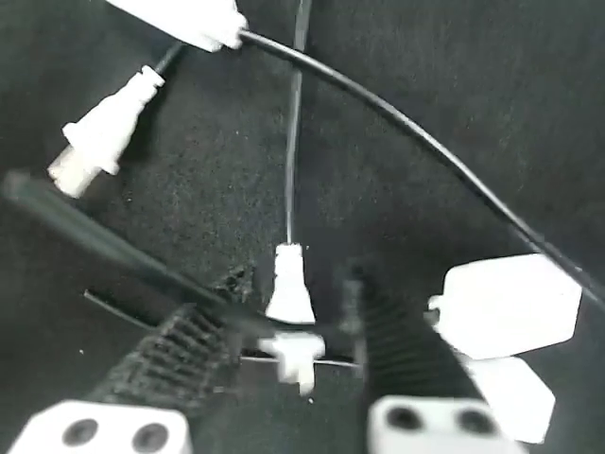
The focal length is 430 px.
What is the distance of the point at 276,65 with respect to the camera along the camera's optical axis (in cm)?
15.6

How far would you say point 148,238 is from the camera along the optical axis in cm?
17.3

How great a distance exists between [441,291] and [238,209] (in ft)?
0.29

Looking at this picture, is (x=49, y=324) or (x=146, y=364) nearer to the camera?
(x=146, y=364)

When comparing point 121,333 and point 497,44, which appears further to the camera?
point 121,333

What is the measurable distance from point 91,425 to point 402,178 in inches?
5.01

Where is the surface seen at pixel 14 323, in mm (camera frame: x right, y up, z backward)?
(-121, -44, -184)

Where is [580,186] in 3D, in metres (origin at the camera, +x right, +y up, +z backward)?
(0.106, 0.013, -0.161)

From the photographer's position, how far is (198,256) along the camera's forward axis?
17.4 cm

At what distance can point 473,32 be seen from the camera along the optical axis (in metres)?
0.15

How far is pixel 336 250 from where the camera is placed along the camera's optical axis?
17.1cm

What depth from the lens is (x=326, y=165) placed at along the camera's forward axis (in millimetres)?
163

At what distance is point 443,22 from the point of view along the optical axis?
15.0cm

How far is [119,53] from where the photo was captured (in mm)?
157

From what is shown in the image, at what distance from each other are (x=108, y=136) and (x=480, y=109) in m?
0.14

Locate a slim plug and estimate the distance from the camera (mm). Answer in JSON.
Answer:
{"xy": [105, 128], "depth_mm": 154}

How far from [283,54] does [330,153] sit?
0.128 ft

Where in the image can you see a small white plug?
(288, 303)
